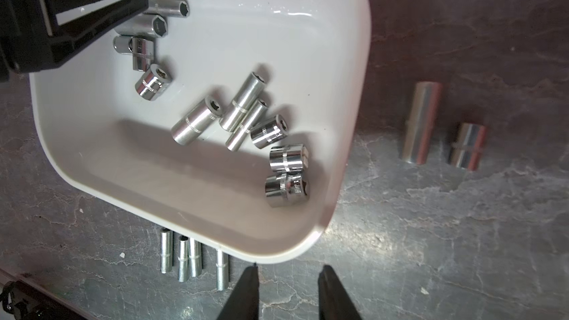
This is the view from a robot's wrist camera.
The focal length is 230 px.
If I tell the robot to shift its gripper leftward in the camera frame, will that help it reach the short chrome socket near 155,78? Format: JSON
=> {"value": "yes"}
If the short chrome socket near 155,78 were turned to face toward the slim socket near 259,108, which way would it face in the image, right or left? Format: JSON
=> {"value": "right"}
